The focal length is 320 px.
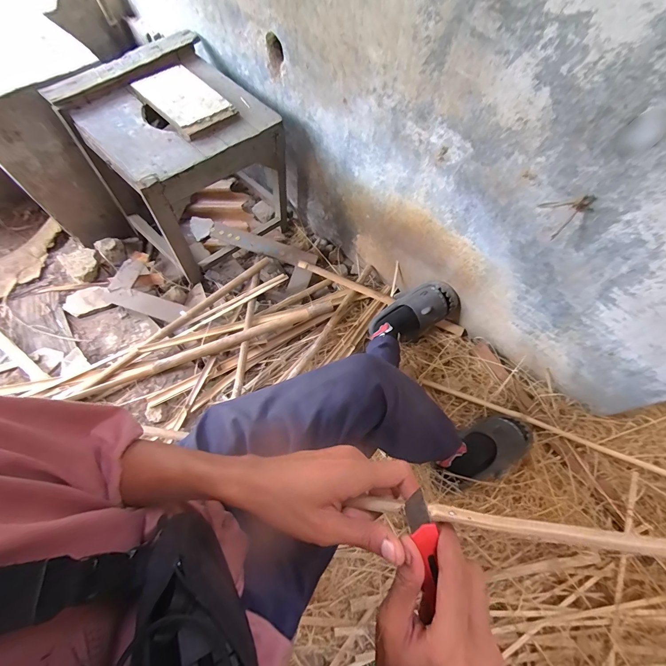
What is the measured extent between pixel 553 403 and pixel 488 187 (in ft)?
2.060

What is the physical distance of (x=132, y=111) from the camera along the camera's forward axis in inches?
33.01

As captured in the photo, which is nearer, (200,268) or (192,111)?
(192,111)

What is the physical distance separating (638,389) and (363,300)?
2.459 feet

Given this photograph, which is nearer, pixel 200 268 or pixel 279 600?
pixel 279 600

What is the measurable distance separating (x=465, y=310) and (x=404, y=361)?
239mm

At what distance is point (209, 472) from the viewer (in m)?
0.309

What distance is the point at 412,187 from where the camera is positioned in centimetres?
80.9

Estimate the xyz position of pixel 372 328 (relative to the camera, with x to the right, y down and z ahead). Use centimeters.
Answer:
(12.9, -1.5, 105.6)

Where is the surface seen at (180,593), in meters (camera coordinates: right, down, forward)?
(-0.145, 0.248, 0.307)

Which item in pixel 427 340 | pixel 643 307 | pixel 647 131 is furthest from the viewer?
pixel 427 340

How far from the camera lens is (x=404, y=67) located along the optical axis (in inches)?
24.82

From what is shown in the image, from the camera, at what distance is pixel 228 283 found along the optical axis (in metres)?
1.052

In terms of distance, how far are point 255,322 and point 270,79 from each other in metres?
0.681

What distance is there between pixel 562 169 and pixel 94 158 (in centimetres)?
113.6

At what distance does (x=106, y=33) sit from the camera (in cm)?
109.9

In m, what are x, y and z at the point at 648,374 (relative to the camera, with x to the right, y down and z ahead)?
(0.697, 0.092, 0.710)

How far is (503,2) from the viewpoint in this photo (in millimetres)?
474

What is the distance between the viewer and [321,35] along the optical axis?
2.272 feet

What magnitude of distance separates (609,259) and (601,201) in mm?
119

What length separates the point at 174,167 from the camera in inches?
30.16

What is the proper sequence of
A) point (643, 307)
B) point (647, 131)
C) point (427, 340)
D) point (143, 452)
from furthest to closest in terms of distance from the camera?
point (427, 340), point (643, 307), point (647, 131), point (143, 452)

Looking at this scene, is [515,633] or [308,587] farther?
[515,633]
